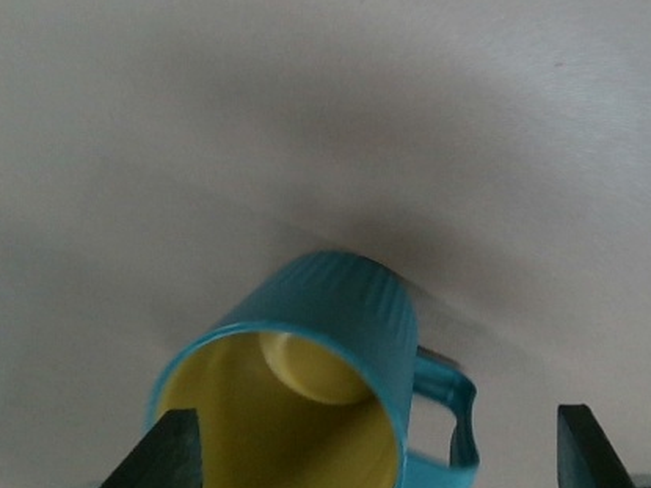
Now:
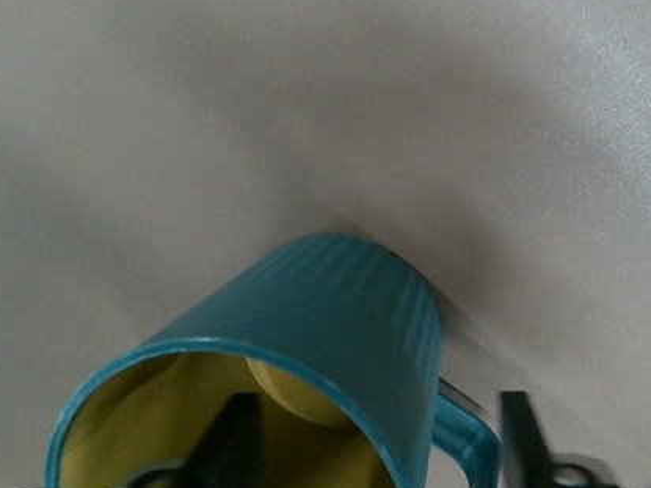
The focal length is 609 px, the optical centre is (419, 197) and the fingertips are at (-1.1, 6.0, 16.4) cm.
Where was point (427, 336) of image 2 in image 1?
[405, 321]
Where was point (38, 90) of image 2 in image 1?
[72, 189]
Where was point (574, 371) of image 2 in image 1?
[532, 325]
